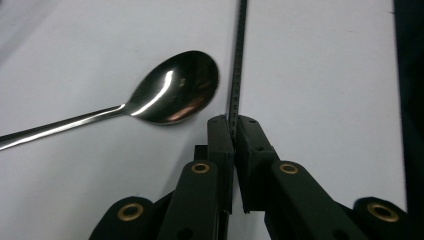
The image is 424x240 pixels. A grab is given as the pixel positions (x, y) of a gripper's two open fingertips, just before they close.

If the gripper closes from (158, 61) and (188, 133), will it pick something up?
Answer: Yes

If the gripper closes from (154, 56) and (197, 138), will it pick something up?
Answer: Yes

